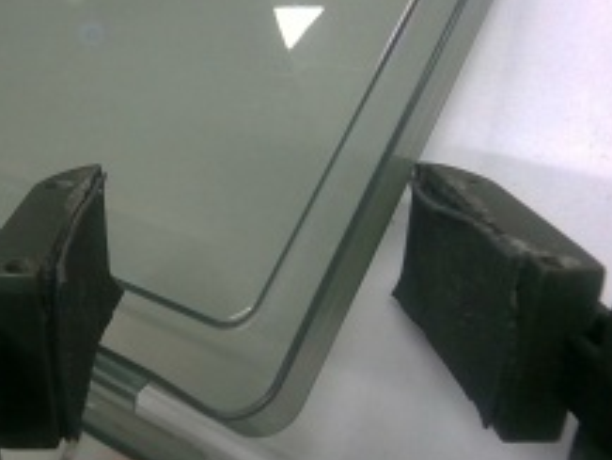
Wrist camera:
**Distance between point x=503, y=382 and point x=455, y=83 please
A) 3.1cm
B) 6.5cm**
B

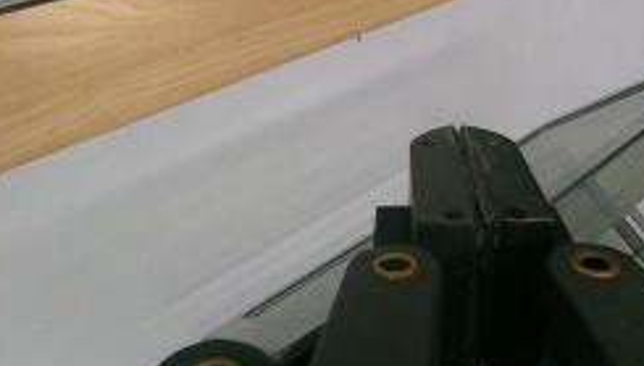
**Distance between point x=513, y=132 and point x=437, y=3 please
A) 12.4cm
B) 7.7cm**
A

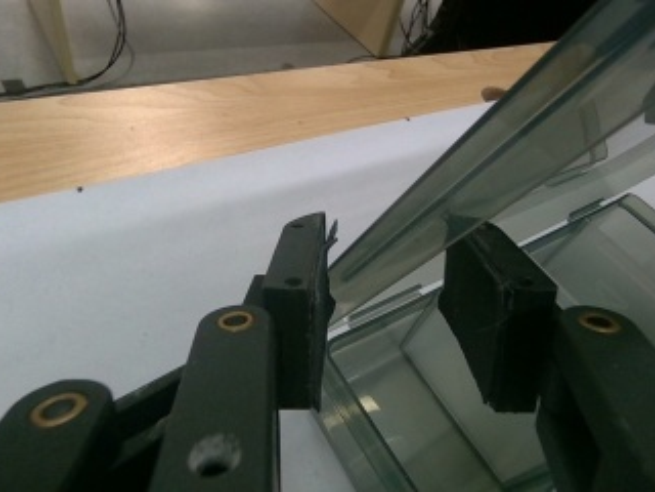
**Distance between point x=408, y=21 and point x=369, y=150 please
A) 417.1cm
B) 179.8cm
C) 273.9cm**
B

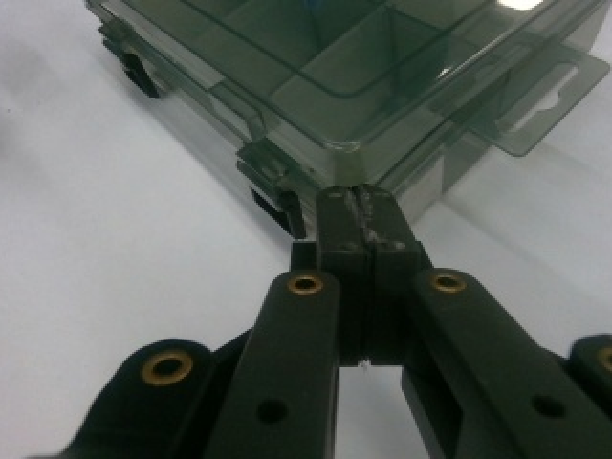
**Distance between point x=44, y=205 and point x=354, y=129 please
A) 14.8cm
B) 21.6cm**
A

